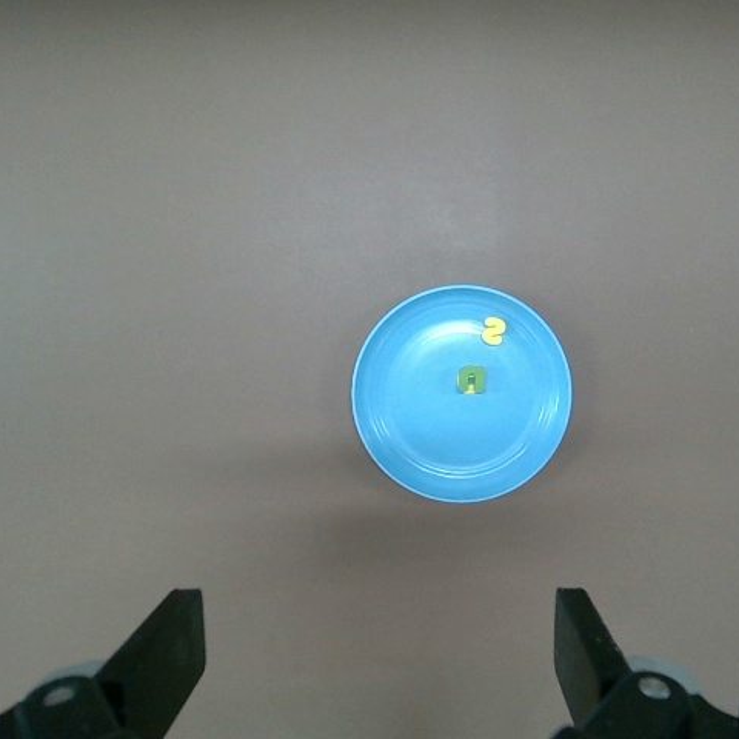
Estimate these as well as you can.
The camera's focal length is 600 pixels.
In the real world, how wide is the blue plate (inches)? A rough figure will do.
8 in
